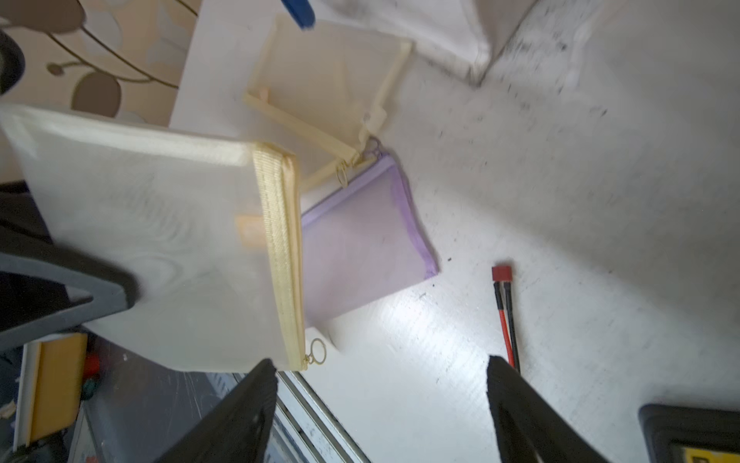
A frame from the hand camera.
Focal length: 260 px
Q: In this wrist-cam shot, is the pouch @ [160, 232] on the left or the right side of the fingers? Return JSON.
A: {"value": "left"}
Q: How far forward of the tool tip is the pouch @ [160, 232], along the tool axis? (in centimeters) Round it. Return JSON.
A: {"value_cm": 5}
